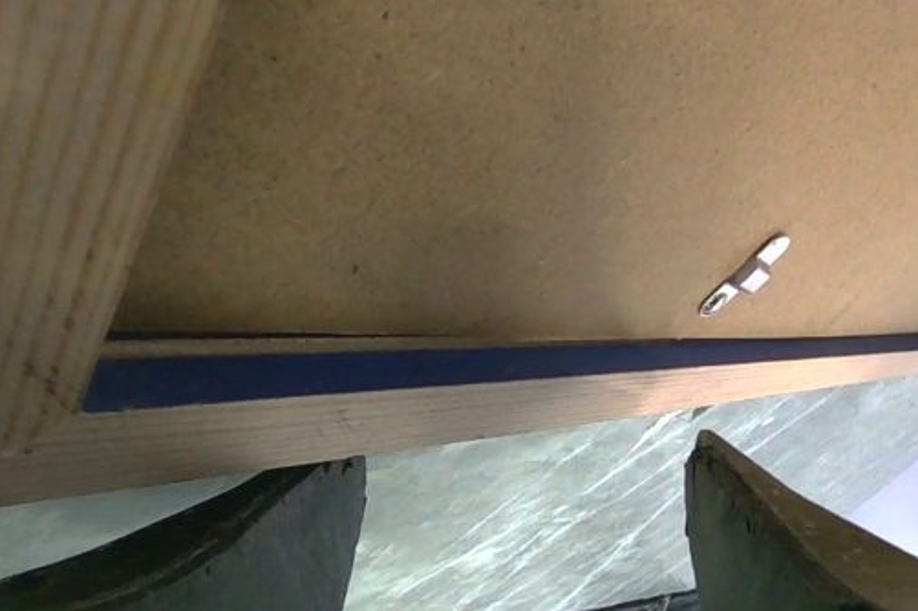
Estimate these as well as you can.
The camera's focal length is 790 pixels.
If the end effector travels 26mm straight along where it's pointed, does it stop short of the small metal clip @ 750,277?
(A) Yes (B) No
A

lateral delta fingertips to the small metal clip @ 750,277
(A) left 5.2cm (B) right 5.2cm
B

